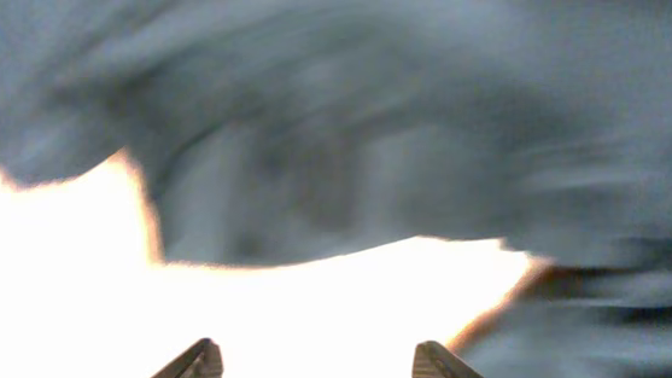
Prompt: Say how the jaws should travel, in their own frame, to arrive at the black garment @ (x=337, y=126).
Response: 0.7 centimeters to the right / 4.1 centimeters up / 7.6 centimeters forward.

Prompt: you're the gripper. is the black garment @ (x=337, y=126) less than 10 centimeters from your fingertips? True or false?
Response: True.

